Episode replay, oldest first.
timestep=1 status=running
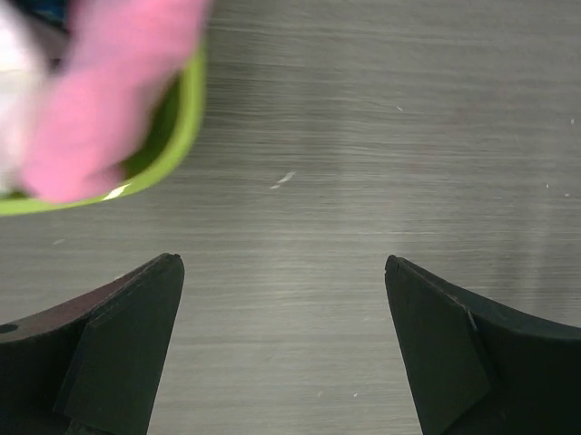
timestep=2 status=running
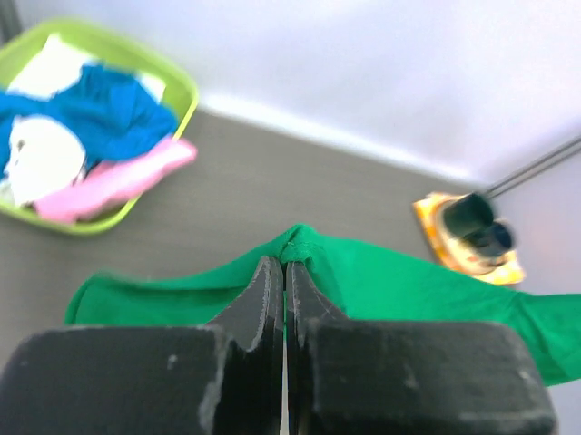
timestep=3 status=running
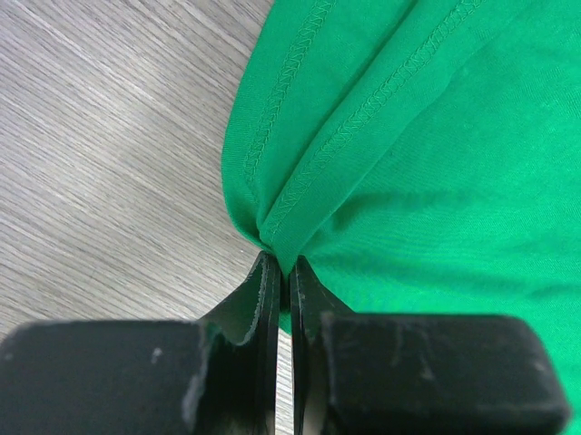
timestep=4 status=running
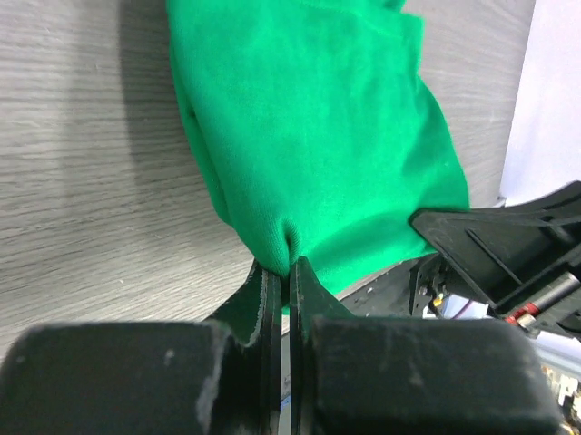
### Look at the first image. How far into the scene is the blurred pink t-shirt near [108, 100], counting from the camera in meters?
0.178 m

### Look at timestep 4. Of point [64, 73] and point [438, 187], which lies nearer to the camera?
point [64, 73]

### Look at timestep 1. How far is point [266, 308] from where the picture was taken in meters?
0.313 m

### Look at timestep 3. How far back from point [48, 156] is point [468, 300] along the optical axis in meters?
0.036 m

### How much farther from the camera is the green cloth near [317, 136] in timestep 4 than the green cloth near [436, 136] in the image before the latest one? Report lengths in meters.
0.050 m

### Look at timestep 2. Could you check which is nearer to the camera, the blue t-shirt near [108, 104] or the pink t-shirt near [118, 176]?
the pink t-shirt

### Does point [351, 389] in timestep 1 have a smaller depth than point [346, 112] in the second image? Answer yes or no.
yes

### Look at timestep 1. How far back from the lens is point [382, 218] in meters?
0.307 m

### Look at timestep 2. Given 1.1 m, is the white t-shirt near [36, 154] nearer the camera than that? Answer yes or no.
yes

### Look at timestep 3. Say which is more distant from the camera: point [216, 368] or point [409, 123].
point [409, 123]

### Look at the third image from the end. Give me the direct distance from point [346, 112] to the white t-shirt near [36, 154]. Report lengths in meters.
0.582 m

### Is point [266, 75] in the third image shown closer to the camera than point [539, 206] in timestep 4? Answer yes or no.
yes

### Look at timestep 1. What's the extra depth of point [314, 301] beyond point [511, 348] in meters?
0.249 m

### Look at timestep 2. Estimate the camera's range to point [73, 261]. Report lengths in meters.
0.519 m

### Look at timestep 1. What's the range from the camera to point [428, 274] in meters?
0.115 m

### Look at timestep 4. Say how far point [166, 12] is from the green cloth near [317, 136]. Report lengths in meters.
0.095 m

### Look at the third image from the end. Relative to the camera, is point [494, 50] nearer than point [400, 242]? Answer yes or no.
yes

